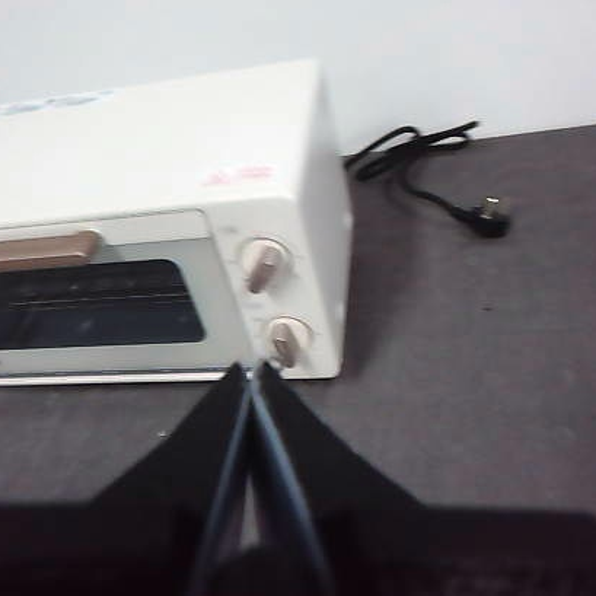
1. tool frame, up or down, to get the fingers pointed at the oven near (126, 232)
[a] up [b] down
b
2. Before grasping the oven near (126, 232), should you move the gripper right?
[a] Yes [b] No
b
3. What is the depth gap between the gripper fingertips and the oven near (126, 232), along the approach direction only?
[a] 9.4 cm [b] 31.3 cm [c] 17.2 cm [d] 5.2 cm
b
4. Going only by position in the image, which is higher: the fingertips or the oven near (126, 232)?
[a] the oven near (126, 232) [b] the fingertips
a
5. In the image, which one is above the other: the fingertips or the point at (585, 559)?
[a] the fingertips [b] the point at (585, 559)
a
